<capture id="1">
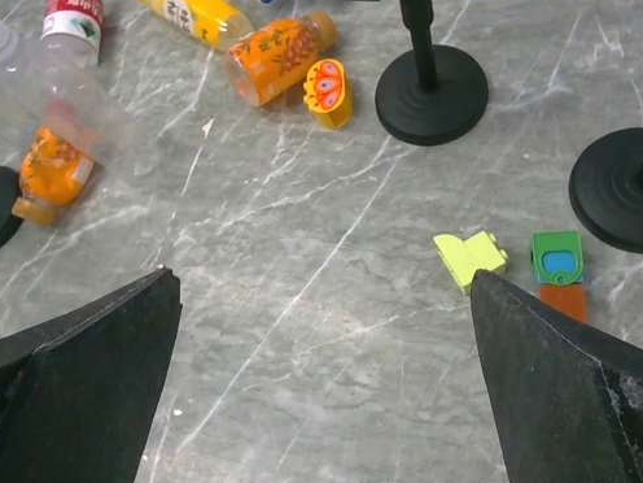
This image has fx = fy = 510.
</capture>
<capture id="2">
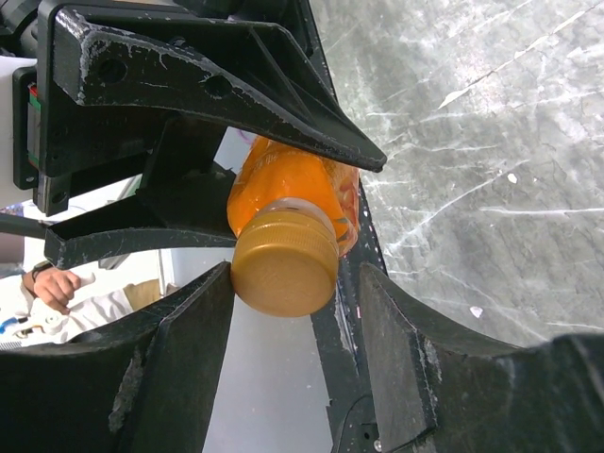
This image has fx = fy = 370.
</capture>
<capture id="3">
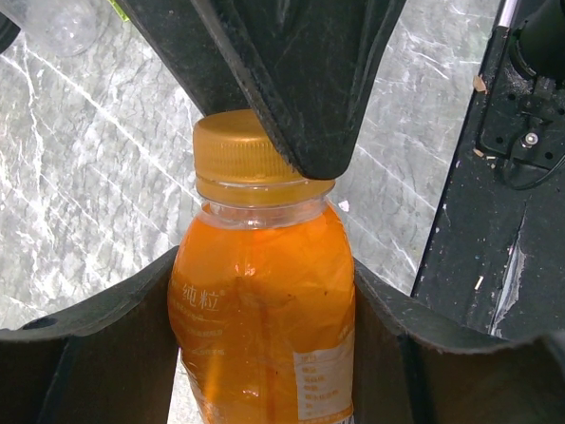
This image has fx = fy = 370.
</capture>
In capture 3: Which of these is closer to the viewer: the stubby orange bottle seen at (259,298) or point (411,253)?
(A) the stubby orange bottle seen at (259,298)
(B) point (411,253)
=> (A) the stubby orange bottle seen at (259,298)
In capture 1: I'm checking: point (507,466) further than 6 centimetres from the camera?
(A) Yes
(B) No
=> (A) Yes
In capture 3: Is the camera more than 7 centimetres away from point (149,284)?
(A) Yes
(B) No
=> (A) Yes
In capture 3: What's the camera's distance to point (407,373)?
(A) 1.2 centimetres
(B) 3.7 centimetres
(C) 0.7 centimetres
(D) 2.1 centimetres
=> (B) 3.7 centimetres
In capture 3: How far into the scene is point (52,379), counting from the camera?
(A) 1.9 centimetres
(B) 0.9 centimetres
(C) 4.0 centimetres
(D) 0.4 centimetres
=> (C) 4.0 centimetres
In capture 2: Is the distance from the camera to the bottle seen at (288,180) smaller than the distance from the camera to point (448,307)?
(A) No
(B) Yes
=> (B) Yes
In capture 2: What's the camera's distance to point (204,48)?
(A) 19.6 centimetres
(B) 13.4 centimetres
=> (B) 13.4 centimetres
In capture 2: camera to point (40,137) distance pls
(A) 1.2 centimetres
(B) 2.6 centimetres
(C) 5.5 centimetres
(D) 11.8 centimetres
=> (D) 11.8 centimetres
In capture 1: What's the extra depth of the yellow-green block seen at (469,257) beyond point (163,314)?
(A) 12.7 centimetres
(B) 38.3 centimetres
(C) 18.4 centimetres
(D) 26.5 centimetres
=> (D) 26.5 centimetres
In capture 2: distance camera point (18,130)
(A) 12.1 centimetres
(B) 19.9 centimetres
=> (A) 12.1 centimetres
